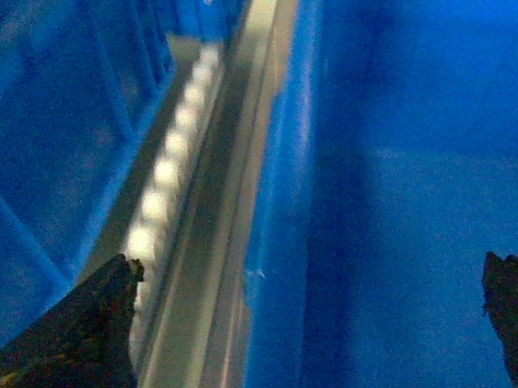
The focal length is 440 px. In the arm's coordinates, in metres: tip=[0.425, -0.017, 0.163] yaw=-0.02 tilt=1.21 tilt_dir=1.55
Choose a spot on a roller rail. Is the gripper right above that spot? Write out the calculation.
Roller rail: pixel (172, 177)
Spot straight below the gripper: (312, 333)
Error right in the picture ≈ -0.107 m
Error up in the picture ≈ 0.207 m
Picture right, in the arm's axes = (cos(yaw), sin(yaw)) = (cos(-0.02), sin(-0.02)) = (1.000, -0.020)
Picture up, in the arm's axes = (-sin(yaw), cos(yaw)) = (0.020, 1.000)
Move = error right · picture right + error up · picture up = -0.107 · (1.000, -0.020) + 0.207 · (0.020, 1.000) = (-0.103, 0.209) m
Target = tip + move = (0.425, -0.017) + (-0.103, 0.209) = (0.322, 0.192) m
Distance to move = √((-0.103)² + 0.209²) = 0.233 m
Lined up (within 0.02 m)? 0.233 ≥ 0.02, so no
